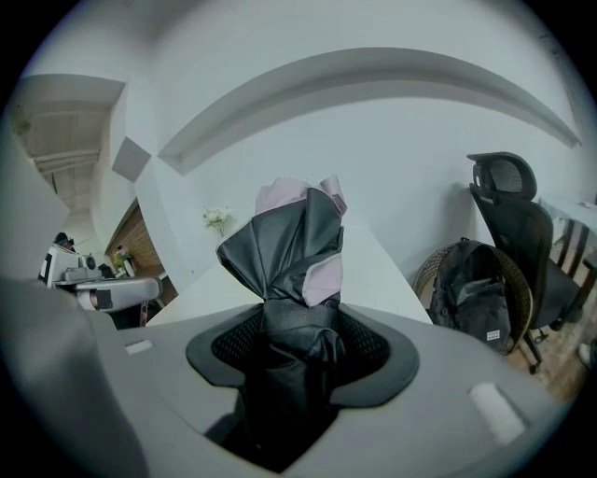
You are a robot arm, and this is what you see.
Input: Has the folded umbrella at 297,253 got more than 46 mm of space between it and the camera? Yes or no?
Output: yes
Input: What's the camera depth reading for pixel 416,202? Reply in plain English.
Output: The image puts pixel 416,202 at a depth of 502 mm.
Input: If I drew a straight line from pixel 355,193 to the folded umbrella at 297,253, how long would it be? Reply in plain English.
Output: Pixel 355,193 and the folded umbrella at 297,253 are 548 mm apart.
Input: 400 mm: is pixel 176,211 farther than that from the camera? Yes or no?
Output: yes
Input: Could you check if pixel 355,193 is closer to the camera than 330 mm? Yes or no?
Output: no
Input: What depth does the camera see pixel 169,208 at? Reply in plain English.
Output: The z-distance from the camera to pixel 169,208 is 618 mm.
